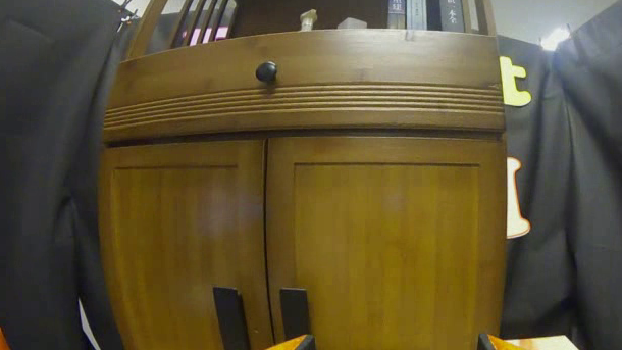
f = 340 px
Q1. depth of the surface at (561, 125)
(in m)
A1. Its depth is about 0.905 m.

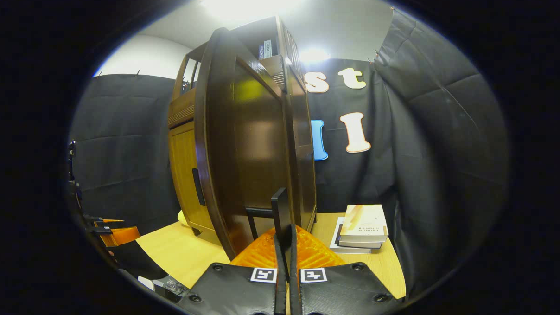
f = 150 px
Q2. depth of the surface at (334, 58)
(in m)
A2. Its depth is about 0.939 m.

